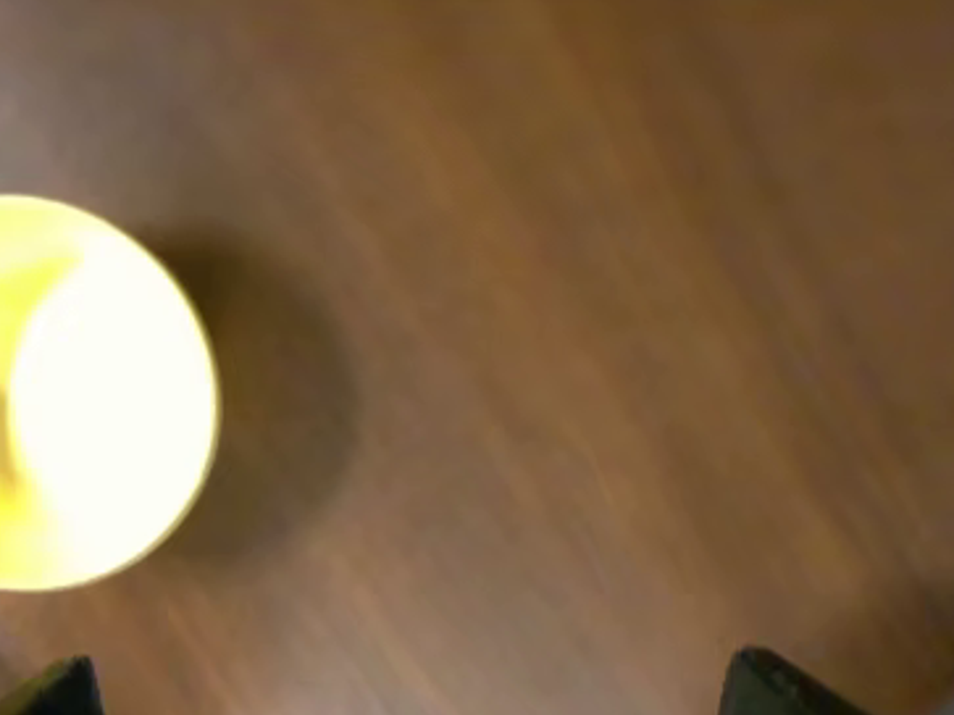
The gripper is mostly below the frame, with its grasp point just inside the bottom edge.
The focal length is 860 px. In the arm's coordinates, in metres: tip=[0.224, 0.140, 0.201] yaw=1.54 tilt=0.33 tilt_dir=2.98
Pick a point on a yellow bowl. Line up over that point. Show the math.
Yellow bowl: pixel (14, 369)
Going straight down, the gripper lands at: (393, 411)
Offset right in the image ≈ -0.133 m
Offset up in the image ≈ 0.014 m
Image right, in the arm's axes = (cos(yaw), sin(yaw)) = (cos(1.54), sin(1.54)) = (0.031, 1.000)
Image up, in the arm's axes = (-sin(yaw), cos(yaw)) = (-1.000, 0.031)
Move = offset right · image right + offset up · image up = -0.133 · (0.031, 1.000) + 0.014 · (-1.000, 0.031) = (-0.018, -0.133) m
New position = tip + move = (0.224, 0.140) + (-0.018, -0.133) = (0.206, 0.007) m
Length of the move = √((-0.018)² + (-0.133)²) = 0.134 m
Lined up already (within 0.02 m)? 0.134 ≥ 0.02, so no
